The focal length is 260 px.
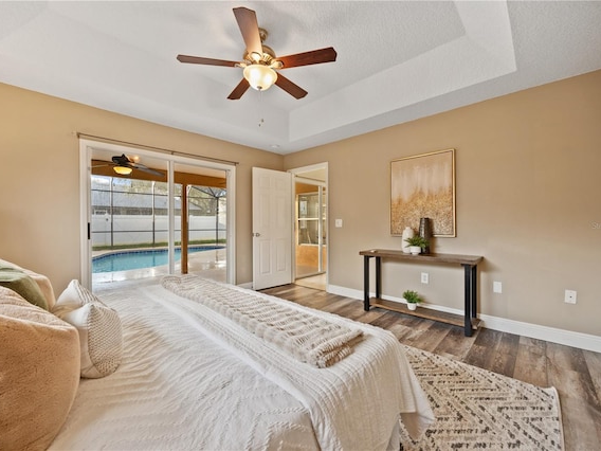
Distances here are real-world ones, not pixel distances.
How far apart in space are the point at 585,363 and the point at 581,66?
2507 mm

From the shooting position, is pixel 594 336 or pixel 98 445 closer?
pixel 98 445

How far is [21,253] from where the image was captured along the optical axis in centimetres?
242

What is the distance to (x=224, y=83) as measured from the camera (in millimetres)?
3219

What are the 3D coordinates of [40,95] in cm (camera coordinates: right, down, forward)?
(-264, -131, 253)

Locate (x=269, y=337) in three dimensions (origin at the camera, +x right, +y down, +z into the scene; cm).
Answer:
(-14, 50, 116)

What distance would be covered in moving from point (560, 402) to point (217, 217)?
161 inches

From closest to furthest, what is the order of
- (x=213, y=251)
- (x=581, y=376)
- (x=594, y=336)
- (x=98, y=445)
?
(x=98, y=445)
(x=581, y=376)
(x=594, y=336)
(x=213, y=251)

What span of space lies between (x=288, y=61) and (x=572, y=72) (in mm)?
2579

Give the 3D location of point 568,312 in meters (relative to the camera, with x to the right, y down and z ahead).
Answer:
(2.50, 0.82, 2.53)

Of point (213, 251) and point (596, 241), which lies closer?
point (596, 241)

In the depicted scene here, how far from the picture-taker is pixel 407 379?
4.24ft

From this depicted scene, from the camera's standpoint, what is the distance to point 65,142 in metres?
2.66

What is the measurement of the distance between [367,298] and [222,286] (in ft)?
6.87

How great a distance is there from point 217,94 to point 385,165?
2.42 metres

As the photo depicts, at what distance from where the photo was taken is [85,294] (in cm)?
126

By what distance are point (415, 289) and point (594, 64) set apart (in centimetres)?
268

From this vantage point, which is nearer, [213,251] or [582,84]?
[582,84]

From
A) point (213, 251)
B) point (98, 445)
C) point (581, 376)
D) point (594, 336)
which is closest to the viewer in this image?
point (98, 445)

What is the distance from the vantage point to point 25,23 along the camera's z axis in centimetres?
203

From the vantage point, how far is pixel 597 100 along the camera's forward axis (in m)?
2.41

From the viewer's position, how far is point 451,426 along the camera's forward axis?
1.49m

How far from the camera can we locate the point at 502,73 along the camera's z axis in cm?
243
